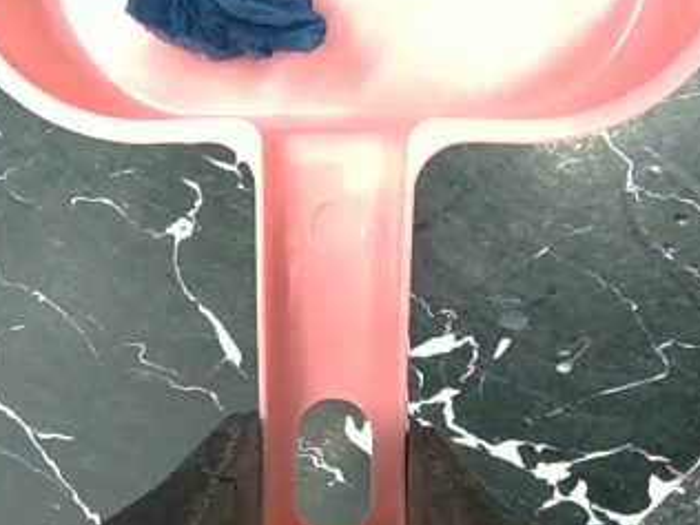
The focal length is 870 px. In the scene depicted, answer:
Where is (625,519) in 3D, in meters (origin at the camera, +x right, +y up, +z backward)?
(0.076, -0.071, -0.234)

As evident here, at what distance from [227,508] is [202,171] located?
0.126m

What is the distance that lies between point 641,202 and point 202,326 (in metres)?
0.113

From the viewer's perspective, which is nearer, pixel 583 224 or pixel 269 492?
pixel 269 492

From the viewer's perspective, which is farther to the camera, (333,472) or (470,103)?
(333,472)

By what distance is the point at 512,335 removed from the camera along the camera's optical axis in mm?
220

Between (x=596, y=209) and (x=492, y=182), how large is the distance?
0.026 metres

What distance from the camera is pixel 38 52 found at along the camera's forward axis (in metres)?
0.160

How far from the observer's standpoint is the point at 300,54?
17.2cm

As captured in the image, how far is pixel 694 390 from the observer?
222mm

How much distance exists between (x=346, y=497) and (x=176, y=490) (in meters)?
0.142

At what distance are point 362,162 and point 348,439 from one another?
0.113 metres

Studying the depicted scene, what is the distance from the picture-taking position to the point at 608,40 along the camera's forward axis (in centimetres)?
16.9

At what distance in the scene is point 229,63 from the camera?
173 millimetres

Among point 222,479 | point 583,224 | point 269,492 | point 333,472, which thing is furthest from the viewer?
point 333,472

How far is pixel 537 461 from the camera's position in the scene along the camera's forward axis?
23.2 centimetres

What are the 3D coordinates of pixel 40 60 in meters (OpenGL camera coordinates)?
(-0.055, 0.036, -0.157)

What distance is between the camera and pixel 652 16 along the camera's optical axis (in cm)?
16.3

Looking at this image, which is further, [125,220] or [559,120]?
[125,220]

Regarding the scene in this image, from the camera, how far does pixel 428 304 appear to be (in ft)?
0.719

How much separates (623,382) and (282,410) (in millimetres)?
113

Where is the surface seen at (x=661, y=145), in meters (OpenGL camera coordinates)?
(0.071, 0.027, -0.202)

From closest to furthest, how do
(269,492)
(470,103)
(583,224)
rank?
(269,492) < (470,103) < (583,224)
